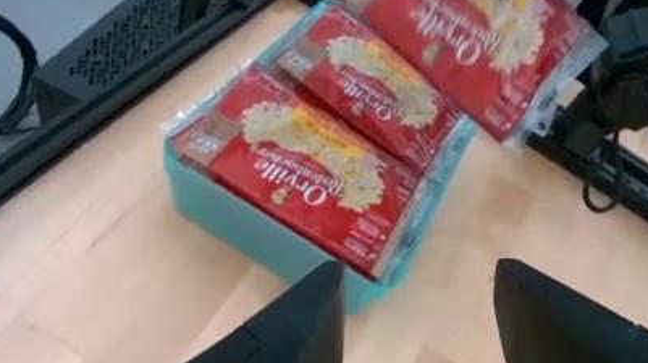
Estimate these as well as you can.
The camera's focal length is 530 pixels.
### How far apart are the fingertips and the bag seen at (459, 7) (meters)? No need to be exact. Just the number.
0.26

